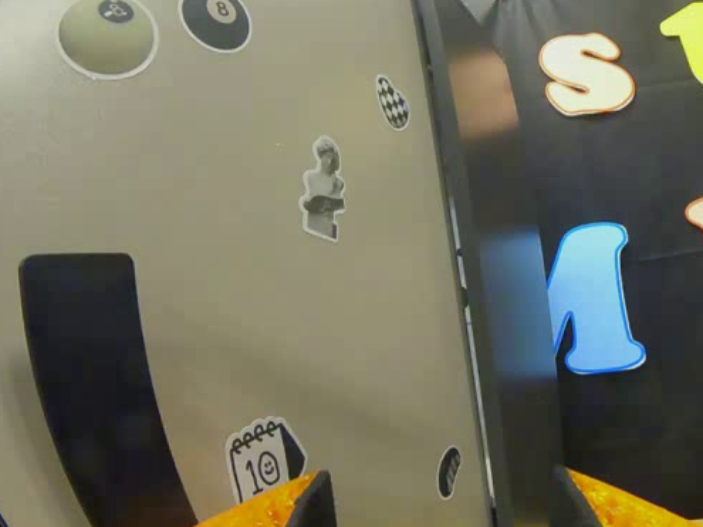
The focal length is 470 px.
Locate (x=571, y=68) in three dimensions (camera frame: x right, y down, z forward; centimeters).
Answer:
(45.8, -49.9, 83.0)

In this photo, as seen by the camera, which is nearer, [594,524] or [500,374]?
[594,524]

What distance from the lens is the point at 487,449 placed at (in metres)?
0.34

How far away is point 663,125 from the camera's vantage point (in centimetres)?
70.5

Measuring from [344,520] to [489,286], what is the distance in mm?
238

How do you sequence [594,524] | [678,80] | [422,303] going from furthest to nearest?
1. [678,80]
2. [422,303]
3. [594,524]

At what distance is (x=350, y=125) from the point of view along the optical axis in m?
0.27

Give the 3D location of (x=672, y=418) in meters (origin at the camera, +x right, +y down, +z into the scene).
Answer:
(0.583, 0.325, 0.640)

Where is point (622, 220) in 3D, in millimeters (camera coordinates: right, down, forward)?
(503, -99, 740)

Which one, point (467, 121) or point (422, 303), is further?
point (467, 121)

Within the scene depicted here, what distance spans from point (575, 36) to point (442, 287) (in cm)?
90.5

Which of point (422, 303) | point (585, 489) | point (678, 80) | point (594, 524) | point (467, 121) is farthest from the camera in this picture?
point (678, 80)

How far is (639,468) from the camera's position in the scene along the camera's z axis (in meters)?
0.66

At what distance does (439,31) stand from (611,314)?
25.15 inches

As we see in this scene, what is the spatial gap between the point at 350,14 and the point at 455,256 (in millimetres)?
231

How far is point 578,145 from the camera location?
806 mm

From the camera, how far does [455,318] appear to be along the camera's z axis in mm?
343

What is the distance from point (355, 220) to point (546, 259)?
0.67 metres

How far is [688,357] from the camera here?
2.097 feet

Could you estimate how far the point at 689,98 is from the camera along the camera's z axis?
26.51 inches

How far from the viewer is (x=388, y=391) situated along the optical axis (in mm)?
254

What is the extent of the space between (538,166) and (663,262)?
0.33 meters

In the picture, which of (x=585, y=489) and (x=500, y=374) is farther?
(x=500, y=374)
